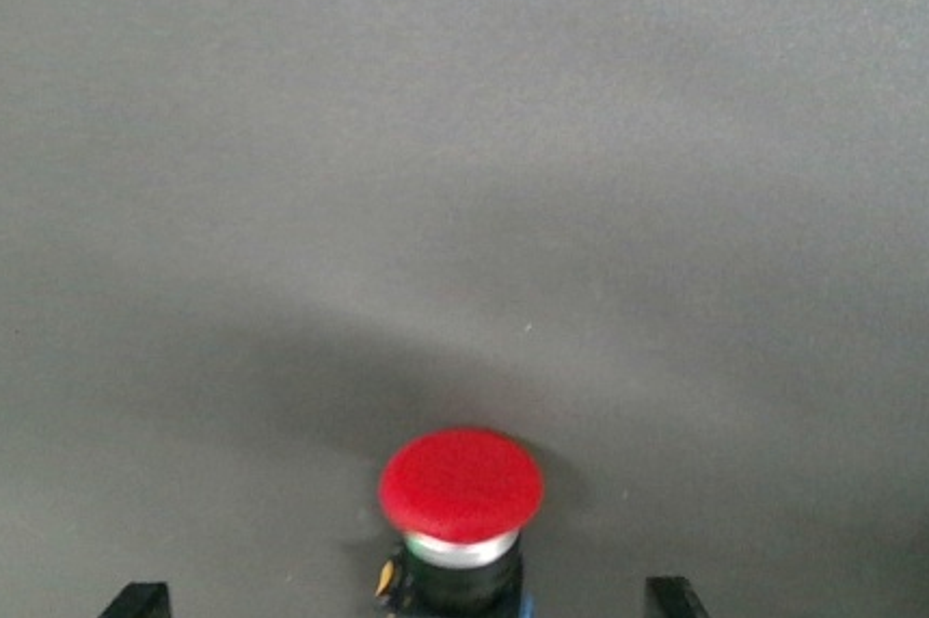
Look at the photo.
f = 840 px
[request] Determine whether the round red-capped button is narrower than 72 mm. Yes or no?
[reply] Yes.
[request] What is the depth value of the round red-capped button?
[reply] About 196 mm.
